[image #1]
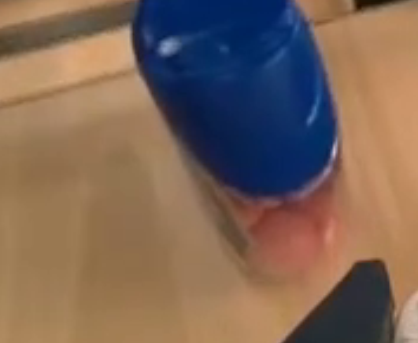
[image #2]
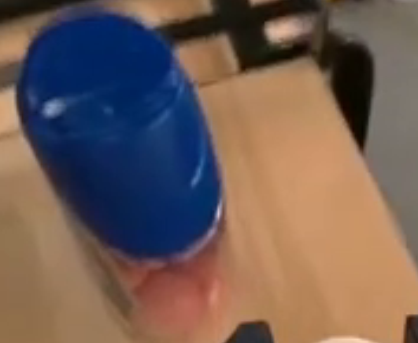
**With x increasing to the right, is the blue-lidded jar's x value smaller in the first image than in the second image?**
no

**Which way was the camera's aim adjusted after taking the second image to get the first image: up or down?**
down

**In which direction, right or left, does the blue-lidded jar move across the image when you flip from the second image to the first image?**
right

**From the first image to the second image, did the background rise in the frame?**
no

